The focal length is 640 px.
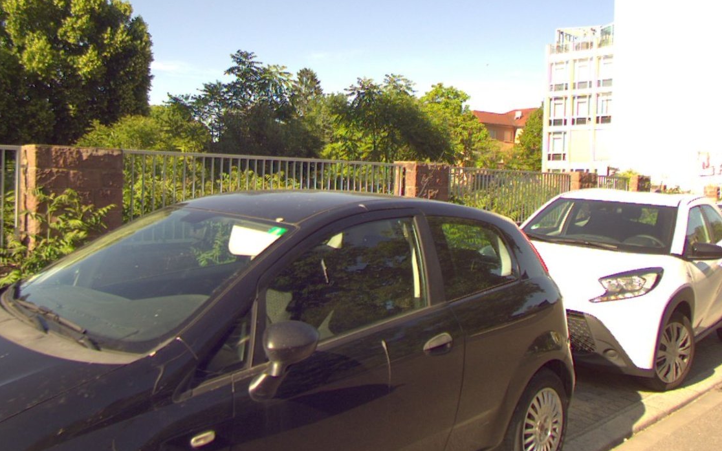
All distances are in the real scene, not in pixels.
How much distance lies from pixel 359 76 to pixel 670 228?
19650mm

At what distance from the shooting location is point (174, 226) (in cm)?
283

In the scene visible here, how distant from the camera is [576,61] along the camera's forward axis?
70.7 metres

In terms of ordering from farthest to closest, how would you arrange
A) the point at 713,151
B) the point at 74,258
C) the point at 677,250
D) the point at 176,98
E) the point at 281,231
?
the point at 713,151, the point at 176,98, the point at 677,250, the point at 74,258, the point at 281,231

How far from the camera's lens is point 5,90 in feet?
141

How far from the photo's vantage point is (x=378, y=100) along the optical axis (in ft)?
83.9

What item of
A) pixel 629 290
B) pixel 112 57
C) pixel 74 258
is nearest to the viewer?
pixel 74 258

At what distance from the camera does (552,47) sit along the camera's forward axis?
72.1m

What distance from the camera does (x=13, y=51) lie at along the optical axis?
43.7 metres

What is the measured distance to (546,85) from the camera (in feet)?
237

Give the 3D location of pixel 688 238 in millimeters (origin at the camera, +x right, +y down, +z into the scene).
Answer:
(2747, 91, 6039)

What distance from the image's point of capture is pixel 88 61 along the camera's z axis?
4471cm

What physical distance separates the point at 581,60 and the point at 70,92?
51.4 m

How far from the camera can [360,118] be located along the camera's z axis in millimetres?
24028

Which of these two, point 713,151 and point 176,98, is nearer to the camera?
point 176,98

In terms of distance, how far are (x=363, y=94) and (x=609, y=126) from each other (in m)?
50.9

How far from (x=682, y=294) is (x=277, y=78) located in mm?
22402

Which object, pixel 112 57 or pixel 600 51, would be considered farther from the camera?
pixel 600 51

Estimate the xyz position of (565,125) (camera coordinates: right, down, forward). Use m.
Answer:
(21.08, -10.26, 71.83)

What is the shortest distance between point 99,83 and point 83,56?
9.53 ft

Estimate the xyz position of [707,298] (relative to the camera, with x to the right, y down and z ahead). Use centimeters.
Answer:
(292, 59, 612)

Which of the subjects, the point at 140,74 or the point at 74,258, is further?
the point at 140,74

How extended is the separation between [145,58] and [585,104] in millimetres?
45693
